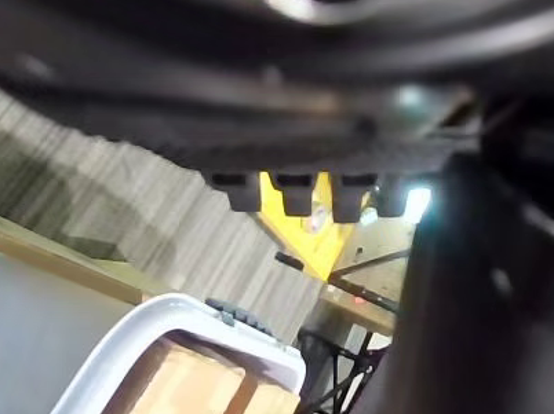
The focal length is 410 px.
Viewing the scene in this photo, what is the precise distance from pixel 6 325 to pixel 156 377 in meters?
0.177

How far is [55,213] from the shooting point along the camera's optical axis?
95.7cm

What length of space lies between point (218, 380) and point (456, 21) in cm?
48.1

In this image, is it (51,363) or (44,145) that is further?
(44,145)

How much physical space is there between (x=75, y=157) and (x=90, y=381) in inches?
27.88

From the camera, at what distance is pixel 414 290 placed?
0.196 feet

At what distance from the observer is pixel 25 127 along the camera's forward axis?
0.854 metres

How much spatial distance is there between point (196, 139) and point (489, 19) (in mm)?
41

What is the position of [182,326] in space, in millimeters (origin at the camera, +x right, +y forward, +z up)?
(-90, 404, -117)

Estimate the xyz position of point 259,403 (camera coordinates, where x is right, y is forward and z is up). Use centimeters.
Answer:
(-2.3, 52.9, -26.0)

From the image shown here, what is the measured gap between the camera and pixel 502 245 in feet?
0.153

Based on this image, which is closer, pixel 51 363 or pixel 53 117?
pixel 53 117

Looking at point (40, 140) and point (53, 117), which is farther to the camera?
point (40, 140)

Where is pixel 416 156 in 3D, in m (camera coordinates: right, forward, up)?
(0.023, 0.067, 0.008)

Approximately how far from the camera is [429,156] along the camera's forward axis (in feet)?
0.218

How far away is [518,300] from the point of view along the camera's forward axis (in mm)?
45

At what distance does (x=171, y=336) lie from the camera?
1.334 feet

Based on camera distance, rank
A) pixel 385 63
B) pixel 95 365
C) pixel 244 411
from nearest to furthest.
pixel 385 63 < pixel 95 365 < pixel 244 411

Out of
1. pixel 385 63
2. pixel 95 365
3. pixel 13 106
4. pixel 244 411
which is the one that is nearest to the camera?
pixel 385 63

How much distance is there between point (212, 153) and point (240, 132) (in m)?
0.012

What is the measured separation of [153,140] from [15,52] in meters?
0.019

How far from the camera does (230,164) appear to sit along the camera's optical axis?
8.0 cm

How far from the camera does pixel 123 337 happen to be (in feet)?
1.158
